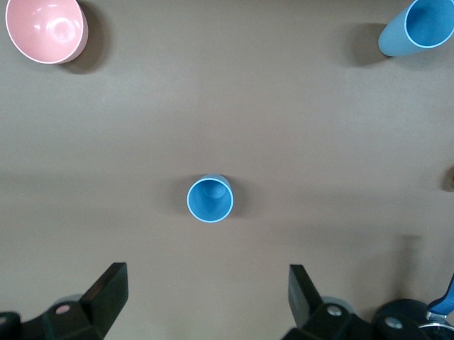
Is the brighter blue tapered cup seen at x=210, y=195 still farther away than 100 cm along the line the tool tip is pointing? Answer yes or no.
no
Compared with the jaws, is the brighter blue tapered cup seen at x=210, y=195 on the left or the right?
Left!
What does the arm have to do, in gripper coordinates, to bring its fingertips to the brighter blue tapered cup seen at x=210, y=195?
Left: 2.3 cm / down: 3.6 cm / forward: 40.2 cm
